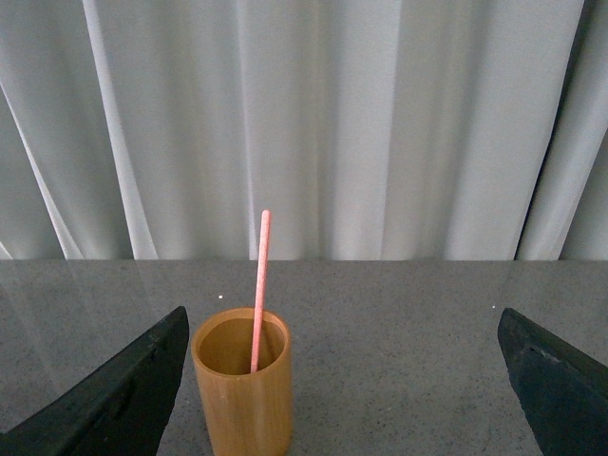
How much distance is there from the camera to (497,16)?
46.3 centimetres

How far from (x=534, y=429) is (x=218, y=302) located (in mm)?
496

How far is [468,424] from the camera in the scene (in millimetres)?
379

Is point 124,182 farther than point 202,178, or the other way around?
point 202,178

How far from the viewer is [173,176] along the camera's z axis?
57.2 centimetres

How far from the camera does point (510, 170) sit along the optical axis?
21.80 inches

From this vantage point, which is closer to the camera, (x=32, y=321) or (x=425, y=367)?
(x=425, y=367)

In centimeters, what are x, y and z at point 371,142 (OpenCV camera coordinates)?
(9.4, -12.6, 53.0)

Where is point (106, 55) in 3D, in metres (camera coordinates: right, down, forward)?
(-0.244, -0.219, 0.461)

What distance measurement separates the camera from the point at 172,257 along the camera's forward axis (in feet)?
2.123

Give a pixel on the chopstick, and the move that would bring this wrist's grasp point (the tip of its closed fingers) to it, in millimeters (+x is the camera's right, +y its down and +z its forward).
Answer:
(258, 286), offset (-47, 23, 220)

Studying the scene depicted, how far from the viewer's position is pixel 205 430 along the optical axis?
37.2 centimetres

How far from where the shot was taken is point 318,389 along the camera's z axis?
1.361 feet

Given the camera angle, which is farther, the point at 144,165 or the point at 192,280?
the point at 192,280

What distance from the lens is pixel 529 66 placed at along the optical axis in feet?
1.577

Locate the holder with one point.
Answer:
[242,391]

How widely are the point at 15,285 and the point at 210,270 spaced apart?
0.301m

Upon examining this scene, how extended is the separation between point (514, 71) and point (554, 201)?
0.213 meters

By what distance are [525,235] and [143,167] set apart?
61.2cm
